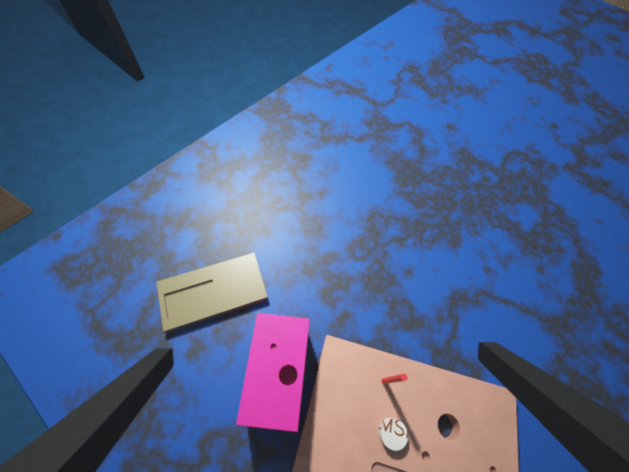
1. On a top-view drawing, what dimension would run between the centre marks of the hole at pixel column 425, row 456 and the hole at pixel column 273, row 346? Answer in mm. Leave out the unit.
169
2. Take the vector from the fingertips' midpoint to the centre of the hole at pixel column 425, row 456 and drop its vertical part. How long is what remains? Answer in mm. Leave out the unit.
128
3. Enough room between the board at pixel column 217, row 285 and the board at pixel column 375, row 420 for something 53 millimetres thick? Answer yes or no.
yes
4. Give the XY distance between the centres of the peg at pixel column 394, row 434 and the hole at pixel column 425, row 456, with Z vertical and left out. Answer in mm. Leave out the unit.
35
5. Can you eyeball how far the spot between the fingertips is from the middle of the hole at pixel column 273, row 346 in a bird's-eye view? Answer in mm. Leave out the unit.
42
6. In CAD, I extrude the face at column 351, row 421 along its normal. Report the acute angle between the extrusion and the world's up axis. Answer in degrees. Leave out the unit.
0
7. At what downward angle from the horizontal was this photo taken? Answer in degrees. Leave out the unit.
62
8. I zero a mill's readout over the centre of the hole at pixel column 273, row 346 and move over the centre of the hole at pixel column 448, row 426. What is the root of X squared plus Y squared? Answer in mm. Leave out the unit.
183
